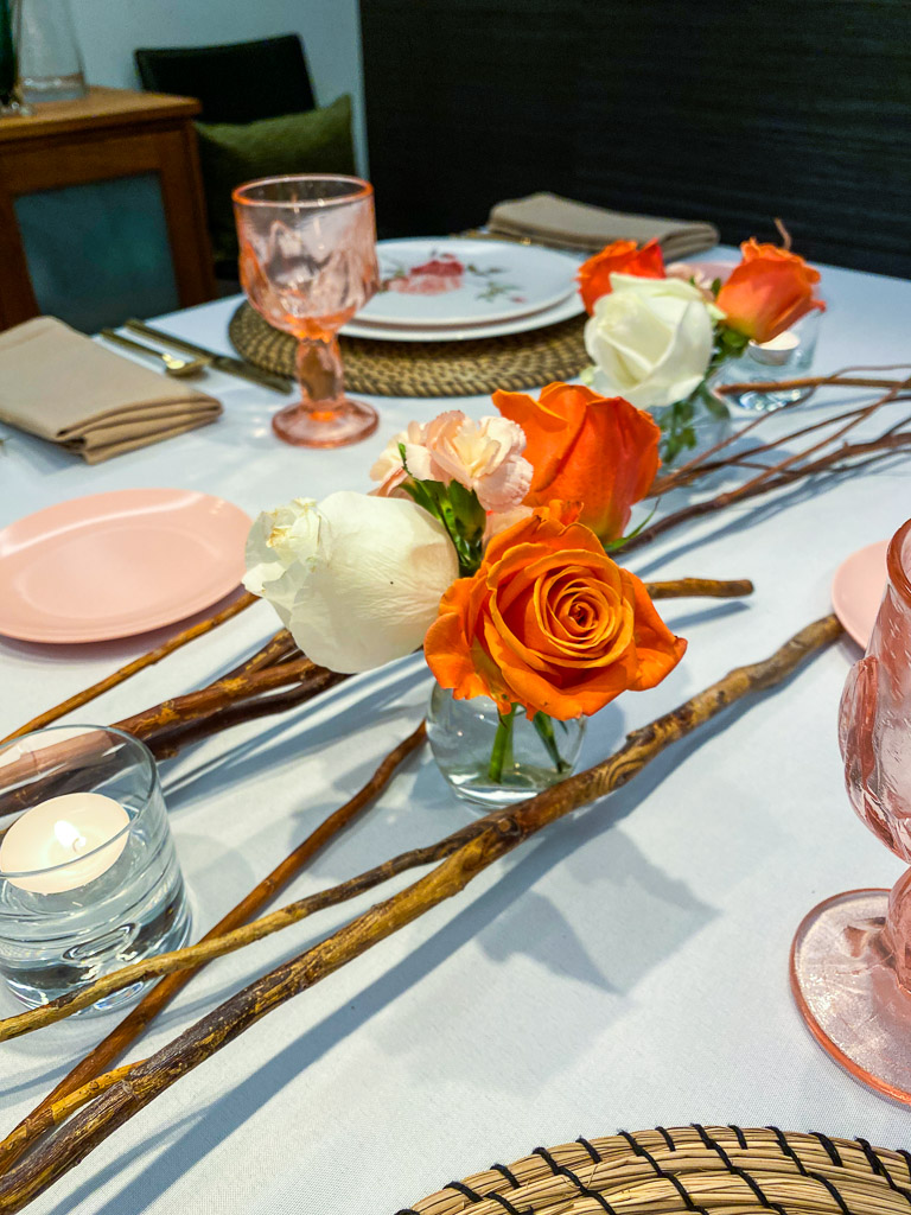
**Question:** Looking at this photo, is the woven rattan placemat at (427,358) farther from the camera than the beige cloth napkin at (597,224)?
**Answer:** No.

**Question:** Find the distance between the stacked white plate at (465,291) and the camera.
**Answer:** 123 cm.

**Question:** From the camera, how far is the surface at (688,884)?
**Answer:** 72 cm.

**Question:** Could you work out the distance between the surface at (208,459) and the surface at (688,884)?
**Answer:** 51 cm.

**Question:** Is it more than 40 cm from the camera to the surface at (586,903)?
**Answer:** Yes.

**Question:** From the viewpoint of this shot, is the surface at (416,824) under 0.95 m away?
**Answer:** Yes.

